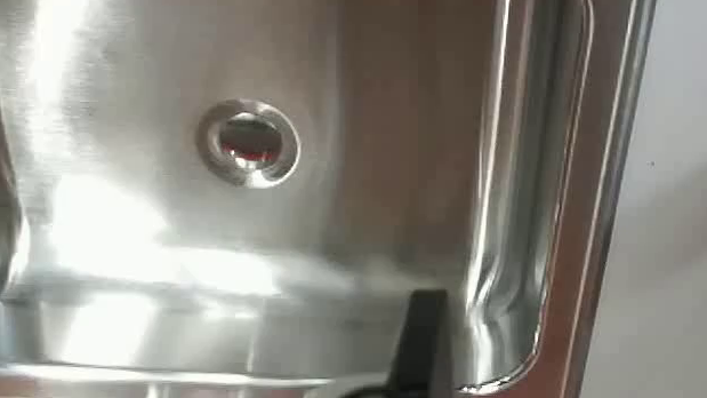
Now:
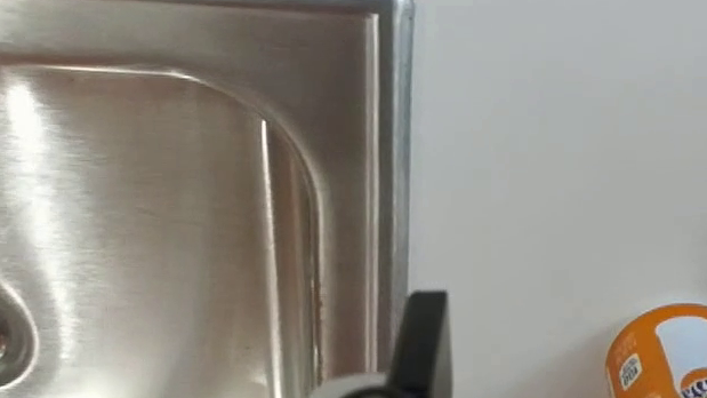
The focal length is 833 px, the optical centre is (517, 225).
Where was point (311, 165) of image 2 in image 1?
[590, 3]
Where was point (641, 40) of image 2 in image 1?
out of view
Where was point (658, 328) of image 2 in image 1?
out of view
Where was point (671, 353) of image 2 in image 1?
out of view
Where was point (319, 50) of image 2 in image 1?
out of view
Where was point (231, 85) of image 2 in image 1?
out of view
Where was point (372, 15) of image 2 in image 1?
out of view
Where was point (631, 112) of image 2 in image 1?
out of view
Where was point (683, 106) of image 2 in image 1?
out of view
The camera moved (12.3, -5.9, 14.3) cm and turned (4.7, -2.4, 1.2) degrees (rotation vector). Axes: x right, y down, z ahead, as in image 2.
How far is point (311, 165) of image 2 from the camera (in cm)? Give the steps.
In image 1: (590, 3)
Lens distortion: small
With the camera's turn undone = (590, 3) rotated by (-4.7, 2.4, -1.2) degrees = (620, 72)
Disparity in x = 620 - 311 = 309 px
Pixels from centre = 620 - 517 = 103 px
Depth = (focal length * move right - pixels from centre * move ahead) / disparity = (833 * 12.3 - 103 * 14.3) / 309 = (10245.9 - 1472.9) / 309 = 8773 / 309 = 28.4 cm
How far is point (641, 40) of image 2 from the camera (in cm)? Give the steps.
In image 1: out of view, so can't triangulate
Depth: about 27.6 cm
